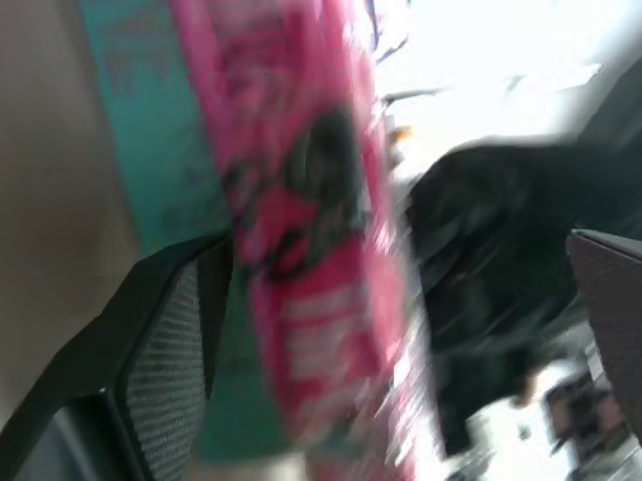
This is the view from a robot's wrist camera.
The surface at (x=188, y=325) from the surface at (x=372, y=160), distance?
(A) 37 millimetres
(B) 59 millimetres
A
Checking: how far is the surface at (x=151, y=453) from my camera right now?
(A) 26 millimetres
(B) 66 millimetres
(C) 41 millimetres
B
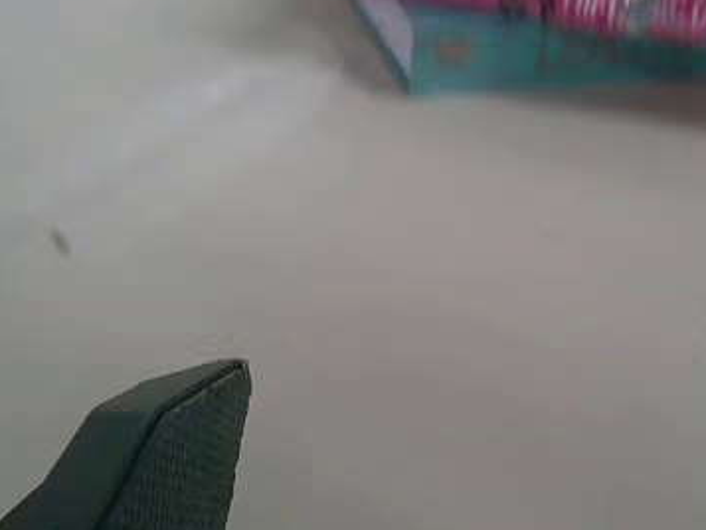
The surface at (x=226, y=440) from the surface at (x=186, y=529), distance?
16 millimetres
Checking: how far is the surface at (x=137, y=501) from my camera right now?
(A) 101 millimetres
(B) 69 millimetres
B
